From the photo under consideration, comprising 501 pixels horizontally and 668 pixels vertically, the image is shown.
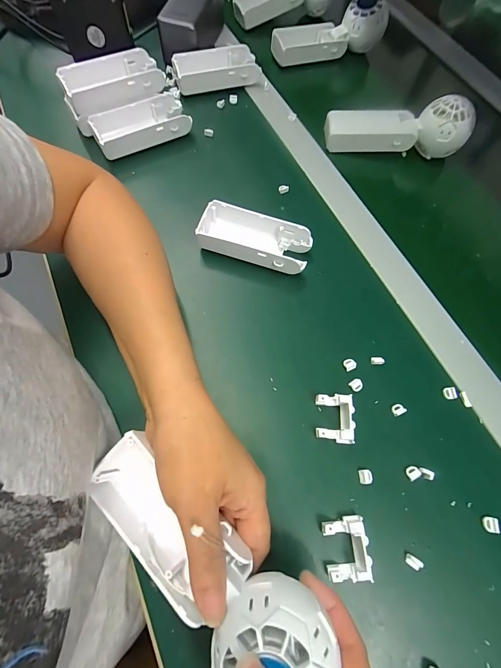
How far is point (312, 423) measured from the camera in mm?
256

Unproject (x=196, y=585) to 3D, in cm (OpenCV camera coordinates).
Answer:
(-2.7, 12.5, 15.3)

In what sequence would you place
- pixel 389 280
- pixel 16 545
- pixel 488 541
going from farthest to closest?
pixel 389 280
pixel 488 541
pixel 16 545

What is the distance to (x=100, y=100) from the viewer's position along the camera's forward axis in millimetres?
333

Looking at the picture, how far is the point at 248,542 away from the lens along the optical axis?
181 millimetres

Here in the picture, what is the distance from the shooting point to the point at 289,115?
1.301 feet

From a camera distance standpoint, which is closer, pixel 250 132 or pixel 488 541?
pixel 488 541

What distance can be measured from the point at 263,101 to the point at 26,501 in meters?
0.493

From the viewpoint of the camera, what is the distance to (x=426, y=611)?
21.3cm

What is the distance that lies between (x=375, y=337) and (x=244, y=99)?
359mm

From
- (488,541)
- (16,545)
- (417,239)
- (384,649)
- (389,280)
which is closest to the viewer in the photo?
(16,545)

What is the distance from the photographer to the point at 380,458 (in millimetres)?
248

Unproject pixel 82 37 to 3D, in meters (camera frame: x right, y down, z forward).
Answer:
(-0.208, -0.366, 0.379)

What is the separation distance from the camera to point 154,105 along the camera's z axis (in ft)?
1.172

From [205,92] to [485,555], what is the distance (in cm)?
56.3

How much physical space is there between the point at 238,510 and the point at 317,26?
0.644m

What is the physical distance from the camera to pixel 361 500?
236 mm

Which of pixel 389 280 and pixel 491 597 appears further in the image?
pixel 389 280

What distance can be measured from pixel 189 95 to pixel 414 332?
0.402m

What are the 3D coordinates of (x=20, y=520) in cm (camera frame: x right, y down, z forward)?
(-10.1, 8.2, 13.5)

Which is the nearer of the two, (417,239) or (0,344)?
(0,344)

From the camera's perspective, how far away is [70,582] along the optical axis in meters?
0.146

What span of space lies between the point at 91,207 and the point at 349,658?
1.018ft
